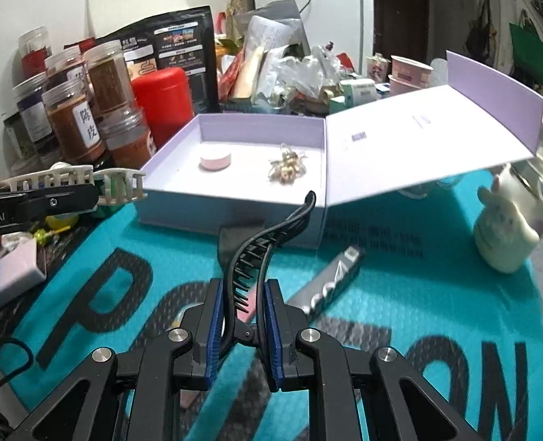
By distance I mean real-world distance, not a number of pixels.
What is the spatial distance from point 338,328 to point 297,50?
2.229 ft

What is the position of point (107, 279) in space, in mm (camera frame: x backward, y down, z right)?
(-228, 66, -177)

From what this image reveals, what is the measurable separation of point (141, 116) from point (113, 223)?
16.0 centimetres

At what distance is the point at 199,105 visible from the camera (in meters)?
0.463

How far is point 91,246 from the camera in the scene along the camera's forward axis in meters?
0.264

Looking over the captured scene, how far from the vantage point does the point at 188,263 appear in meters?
0.250

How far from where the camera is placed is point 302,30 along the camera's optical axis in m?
0.544

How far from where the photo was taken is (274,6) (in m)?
0.505

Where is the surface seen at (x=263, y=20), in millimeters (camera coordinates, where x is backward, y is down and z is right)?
(-512, -522, -4)

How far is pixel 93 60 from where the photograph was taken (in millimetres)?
233

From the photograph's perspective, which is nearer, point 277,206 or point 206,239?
point 277,206

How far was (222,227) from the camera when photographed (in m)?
0.244

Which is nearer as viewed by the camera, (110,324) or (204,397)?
(204,397)

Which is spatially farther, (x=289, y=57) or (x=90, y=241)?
(x=289, y=57)

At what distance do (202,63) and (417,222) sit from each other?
1.514ft

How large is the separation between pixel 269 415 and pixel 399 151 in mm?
260

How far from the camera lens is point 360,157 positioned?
252 mm

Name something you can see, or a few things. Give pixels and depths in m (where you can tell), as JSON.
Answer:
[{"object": "box lid", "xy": [427, 140], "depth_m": 0.218}, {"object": "white figurine", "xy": [505, 234]}]
